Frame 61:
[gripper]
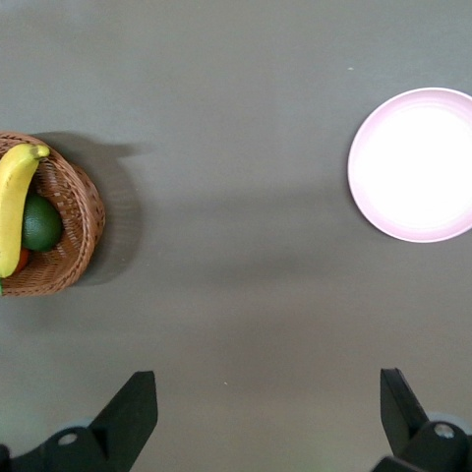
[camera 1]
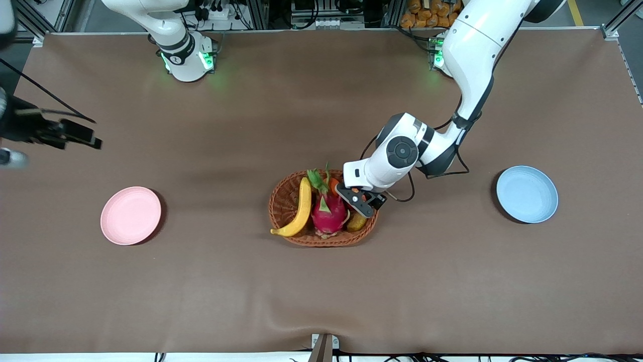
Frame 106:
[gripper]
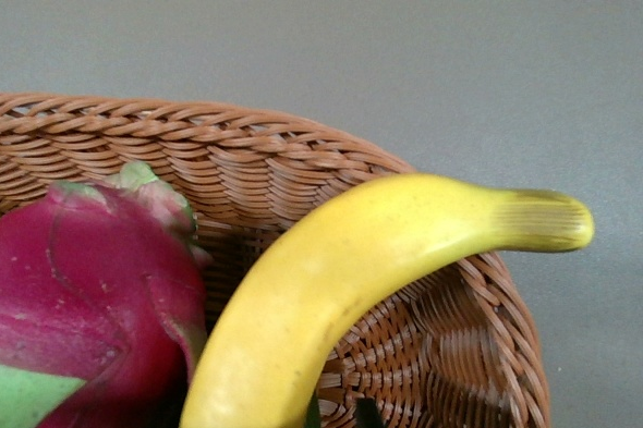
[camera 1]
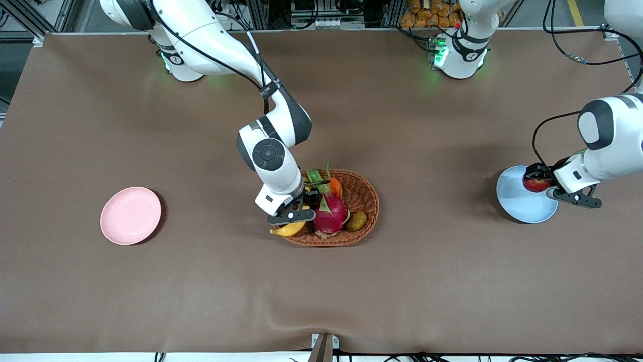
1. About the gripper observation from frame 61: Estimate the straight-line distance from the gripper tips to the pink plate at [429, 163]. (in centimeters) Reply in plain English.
41.2 cm, roughly.
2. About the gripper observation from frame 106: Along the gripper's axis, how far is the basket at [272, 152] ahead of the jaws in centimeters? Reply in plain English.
Close to 1.0 cm.
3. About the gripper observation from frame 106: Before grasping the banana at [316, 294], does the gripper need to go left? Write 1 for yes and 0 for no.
0
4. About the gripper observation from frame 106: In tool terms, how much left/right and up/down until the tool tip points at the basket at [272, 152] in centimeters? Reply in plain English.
Shift 0.2 cm right and 10.2 cm up.
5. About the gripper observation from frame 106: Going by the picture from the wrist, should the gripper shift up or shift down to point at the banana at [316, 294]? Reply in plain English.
Direction: up.
